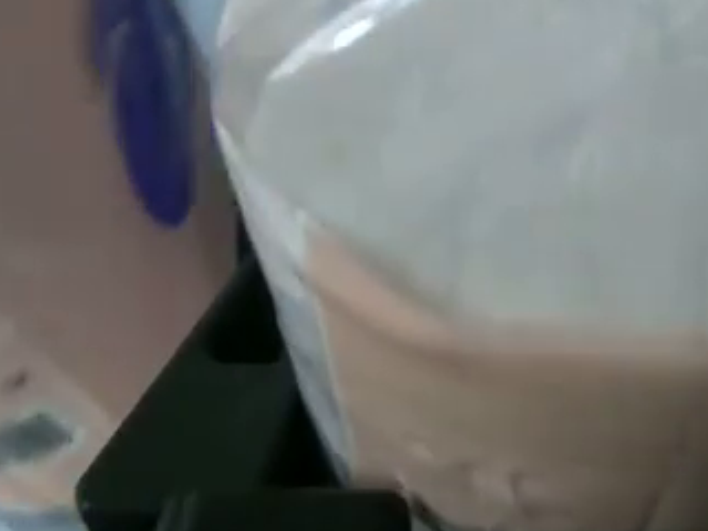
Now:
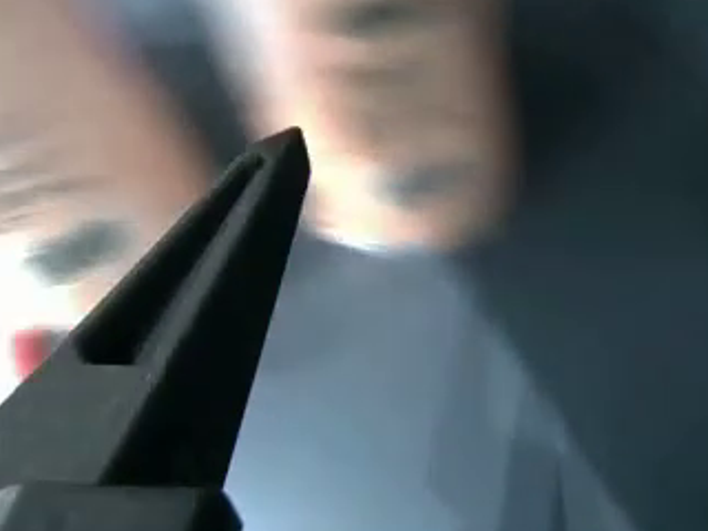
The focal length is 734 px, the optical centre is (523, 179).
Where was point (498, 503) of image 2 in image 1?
out of view
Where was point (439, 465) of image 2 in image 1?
out of view
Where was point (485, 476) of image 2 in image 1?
out of view
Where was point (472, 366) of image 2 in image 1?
out of view
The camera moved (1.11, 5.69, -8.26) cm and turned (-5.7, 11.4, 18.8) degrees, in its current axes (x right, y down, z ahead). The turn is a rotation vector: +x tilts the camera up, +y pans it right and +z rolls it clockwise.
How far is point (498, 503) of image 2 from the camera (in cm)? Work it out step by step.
In image 1: out of view, so can't triangulate
Depth ≈ 23.4 cm
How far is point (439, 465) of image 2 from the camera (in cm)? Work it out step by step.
In image 1: out of view, so can't triangulate
Depth ≈ 24.0 cm
